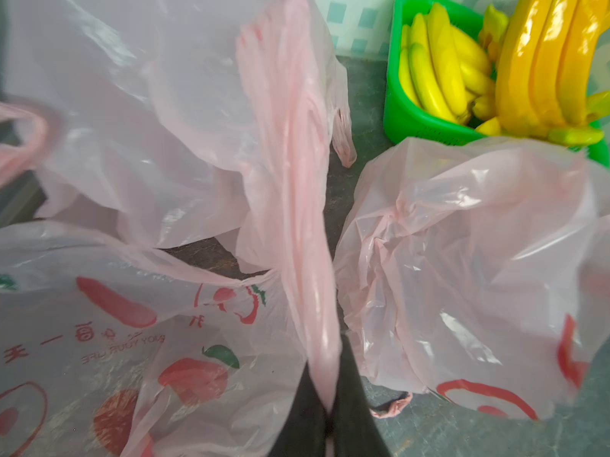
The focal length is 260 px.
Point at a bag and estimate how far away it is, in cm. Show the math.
Location: (501, 248)
Edge pixels: (476, 409), (544, 143)
Size in pixels = √((544 − 476)² + (409 − 143)²) = 275 px
True size ≈ 17.8 cm
Distance from the camera = focal length × true size ÷ size in pixels = 260 × 17.8 ÷ 275 = 16.8 cm
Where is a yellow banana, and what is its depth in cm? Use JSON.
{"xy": [445, 59], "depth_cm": 36.7}
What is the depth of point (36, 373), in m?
0.218
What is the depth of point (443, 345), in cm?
18.7
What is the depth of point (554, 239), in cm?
13.6
